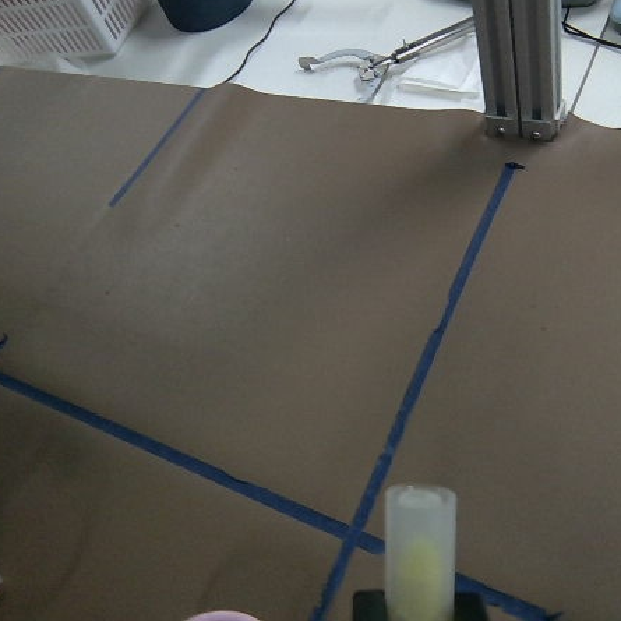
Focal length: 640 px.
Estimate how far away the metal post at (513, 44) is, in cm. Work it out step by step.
Real span ≈ 6.3 cm
Edges: (479, 46), (559, 43)
Span in the image = √((559 − 479)² + (46 − 43)²) = 80 px
Depth = focal length × real span ÷ span in the image = 640 × 6.3 ÷ 80 = 50.4 cm
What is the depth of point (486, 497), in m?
0.416
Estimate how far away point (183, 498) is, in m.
0.469
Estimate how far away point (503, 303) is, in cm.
49.7
